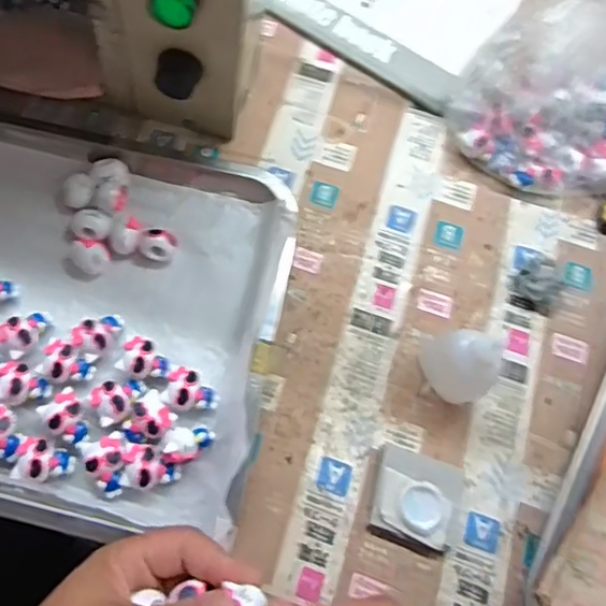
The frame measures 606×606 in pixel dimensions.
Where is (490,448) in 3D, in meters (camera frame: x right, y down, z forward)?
(0.118, 0.091, 0.444)

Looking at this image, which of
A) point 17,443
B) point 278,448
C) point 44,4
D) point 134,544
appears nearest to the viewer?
point 134,544

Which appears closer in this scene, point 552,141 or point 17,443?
point 17,443

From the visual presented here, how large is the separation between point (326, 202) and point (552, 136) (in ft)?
0.587

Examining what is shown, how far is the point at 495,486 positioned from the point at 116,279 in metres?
0.281

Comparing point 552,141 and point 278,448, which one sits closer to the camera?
point 278,448

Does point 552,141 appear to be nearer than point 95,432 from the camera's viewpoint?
No

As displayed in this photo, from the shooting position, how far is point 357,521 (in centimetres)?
41.5

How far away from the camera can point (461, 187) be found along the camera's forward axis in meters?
0.495

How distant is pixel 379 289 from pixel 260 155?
0.441ft

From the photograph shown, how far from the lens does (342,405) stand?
0.432m

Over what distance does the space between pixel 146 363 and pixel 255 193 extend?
0.152 metres

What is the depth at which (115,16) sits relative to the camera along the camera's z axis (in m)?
0.365

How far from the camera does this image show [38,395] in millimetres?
386

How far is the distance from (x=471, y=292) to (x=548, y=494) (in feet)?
0.446

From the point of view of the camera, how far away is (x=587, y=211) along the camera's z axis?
0.502 metres

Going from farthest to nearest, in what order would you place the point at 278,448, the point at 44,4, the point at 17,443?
1. the point at 44,4
2. the point at 278,448
3. the point at 17,443

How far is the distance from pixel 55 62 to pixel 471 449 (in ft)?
1.352

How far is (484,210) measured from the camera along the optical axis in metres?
0.492

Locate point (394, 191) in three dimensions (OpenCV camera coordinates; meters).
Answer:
(0.067, -0.087, 0.484)

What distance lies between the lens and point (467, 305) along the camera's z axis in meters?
0.471

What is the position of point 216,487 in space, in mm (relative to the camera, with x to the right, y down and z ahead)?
(-54, 106, 384)

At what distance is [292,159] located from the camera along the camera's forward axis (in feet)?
1.564
